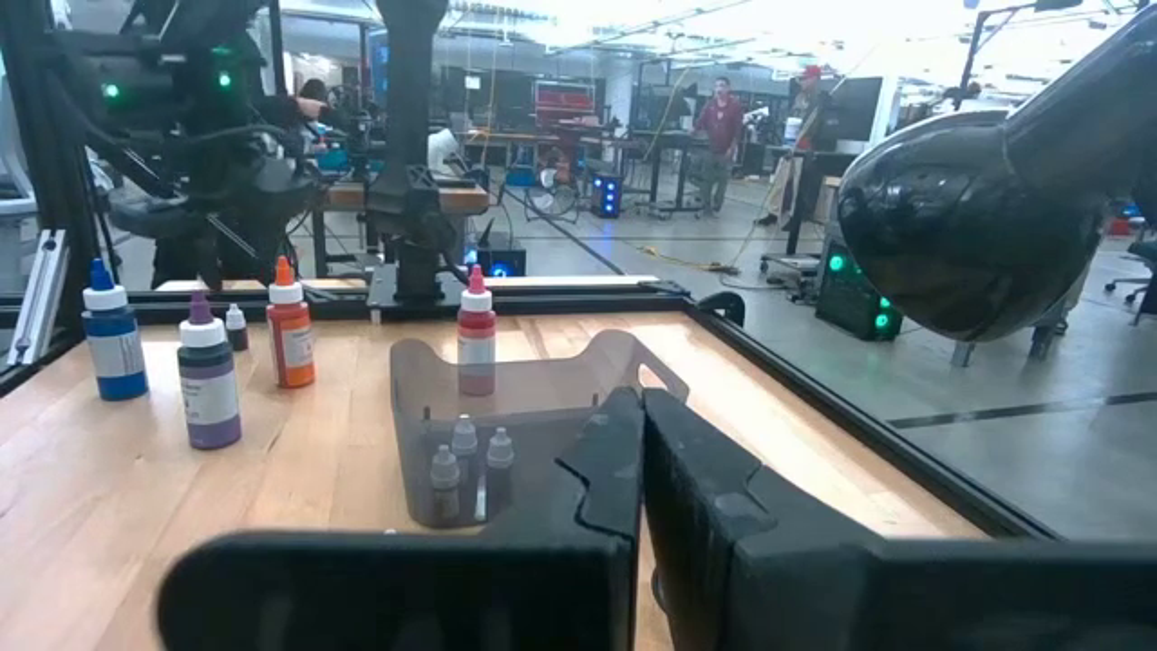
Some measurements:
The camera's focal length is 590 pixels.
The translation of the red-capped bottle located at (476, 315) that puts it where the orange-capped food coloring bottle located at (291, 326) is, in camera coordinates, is 17 centimetres to the left, 1 centimetre down and 1 centimetre forward.
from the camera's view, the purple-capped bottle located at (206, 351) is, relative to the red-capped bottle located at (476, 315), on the left.
